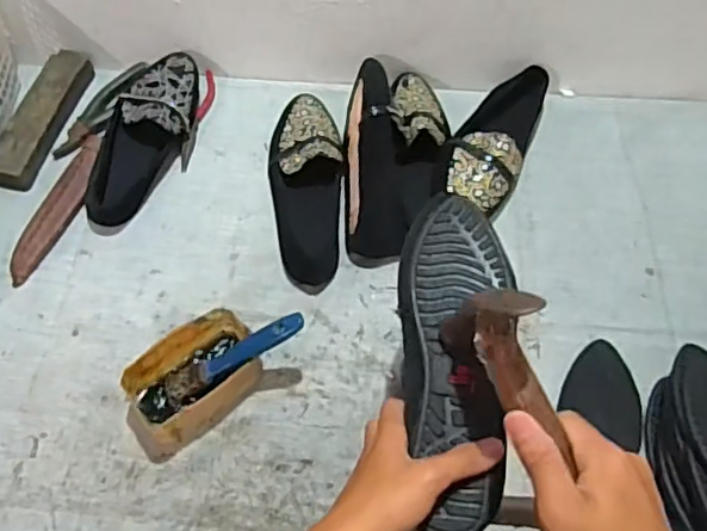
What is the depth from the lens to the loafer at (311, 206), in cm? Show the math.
Edge pixels: (306, 93), (306, 293)
Physical span parallel to the image plane ~ 22.5 cm
Span in the image = 293 - 93 = 200 px
Focal length ~ 680 px
Distance from the camera = focal length * physical span / span in the image = 680 * 22.5 / 200 = 76.5 cm
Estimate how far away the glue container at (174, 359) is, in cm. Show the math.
Edge pixels: (127, 419), (248, 332)
Physical span parallel to the image plane ~ 14.3 cm
Span in the image = sqrt((248 - 127)**2 + (419 - 332)**2) = 149 px
Distance from the camera = focal length * physical span / span in the image = 680 * 14.3 / 149 = 65.3 cm
